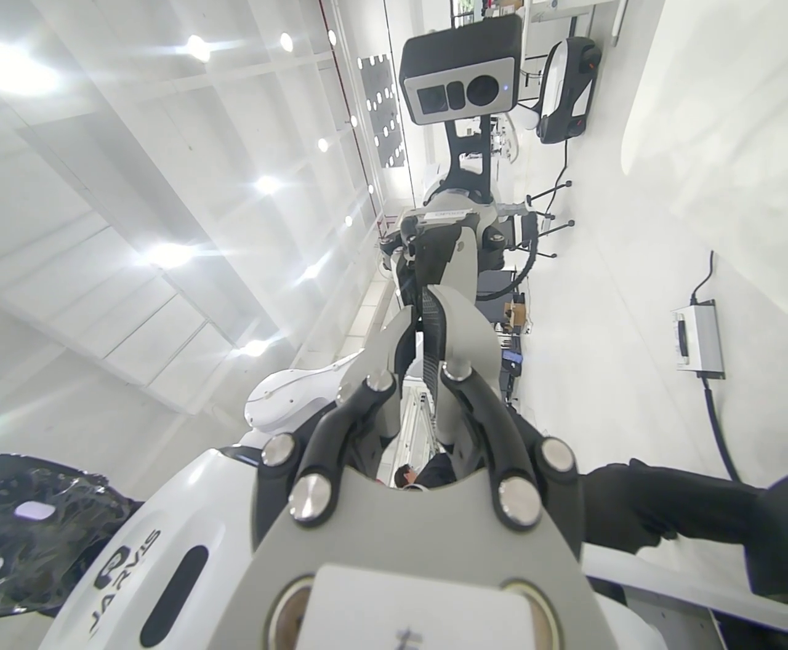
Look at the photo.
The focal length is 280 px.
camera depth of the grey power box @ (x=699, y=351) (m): 0.975
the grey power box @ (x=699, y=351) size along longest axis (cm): 24.4
